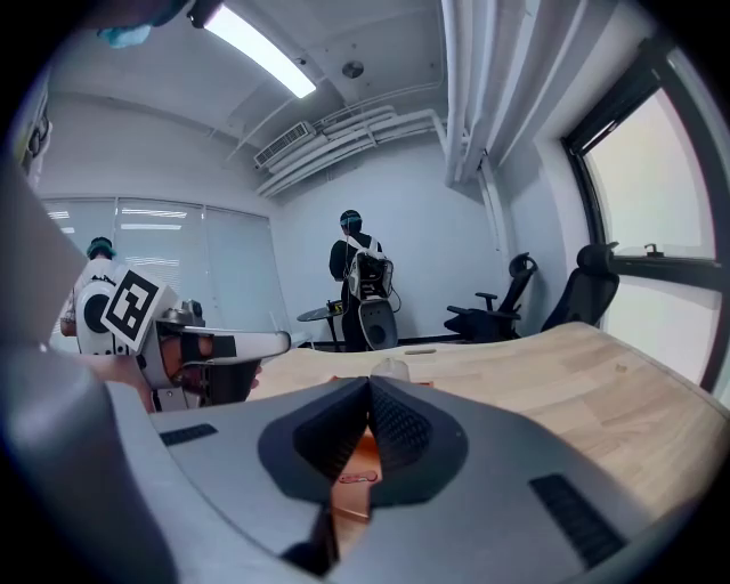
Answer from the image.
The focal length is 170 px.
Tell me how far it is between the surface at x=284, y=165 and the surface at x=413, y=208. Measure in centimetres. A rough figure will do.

187 centimetres.

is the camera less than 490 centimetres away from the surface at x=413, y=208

Yes.

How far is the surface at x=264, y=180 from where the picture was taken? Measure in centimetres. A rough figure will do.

238 centimetres.

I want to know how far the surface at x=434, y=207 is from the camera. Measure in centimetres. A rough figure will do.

191 centimetres.

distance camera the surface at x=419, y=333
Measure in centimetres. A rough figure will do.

214 centimetres.

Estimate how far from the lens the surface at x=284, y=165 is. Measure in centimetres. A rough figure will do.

197 centimetres.

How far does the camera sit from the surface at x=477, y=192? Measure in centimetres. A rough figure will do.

171 centimetres.

